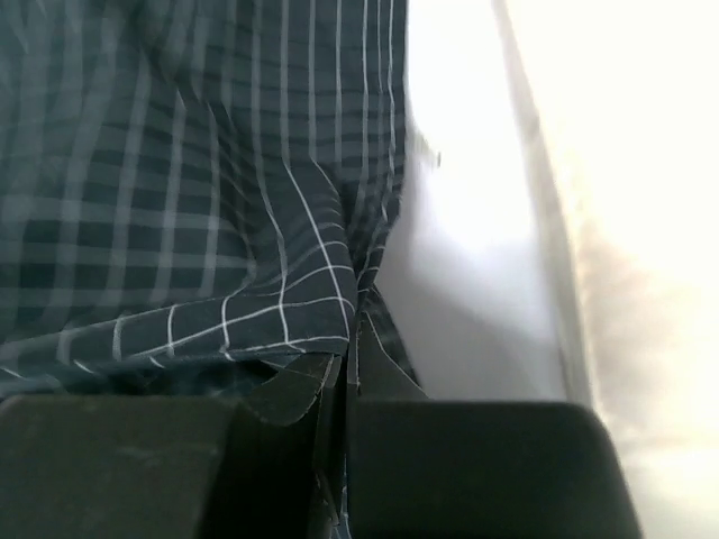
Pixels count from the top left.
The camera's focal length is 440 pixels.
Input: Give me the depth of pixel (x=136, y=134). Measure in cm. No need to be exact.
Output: Approximately 20 centimetres
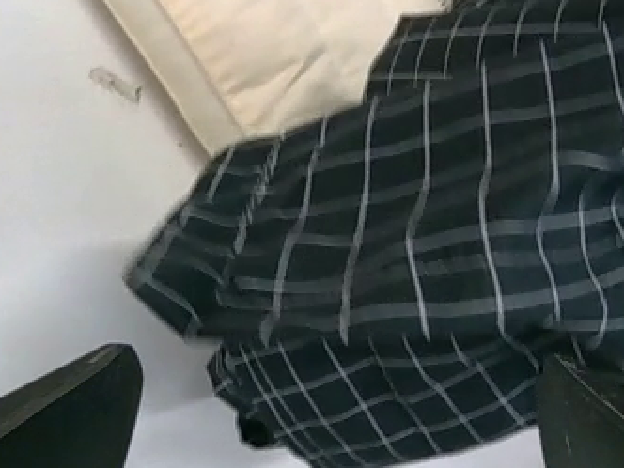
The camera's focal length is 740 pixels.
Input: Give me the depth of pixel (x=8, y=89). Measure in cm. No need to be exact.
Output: Approximately 38 centimetres
